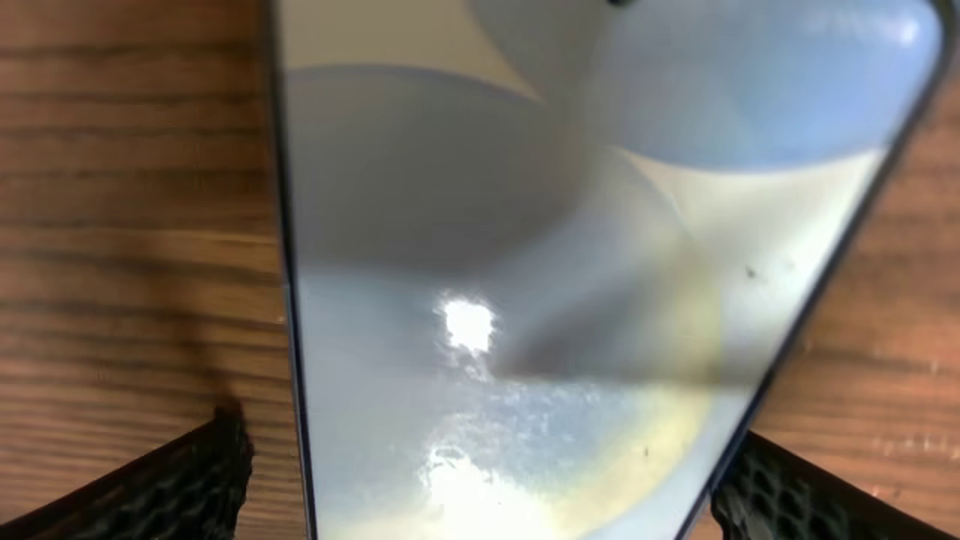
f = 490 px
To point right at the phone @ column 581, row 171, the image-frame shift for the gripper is up.
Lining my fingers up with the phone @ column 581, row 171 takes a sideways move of 0.014 meters right.
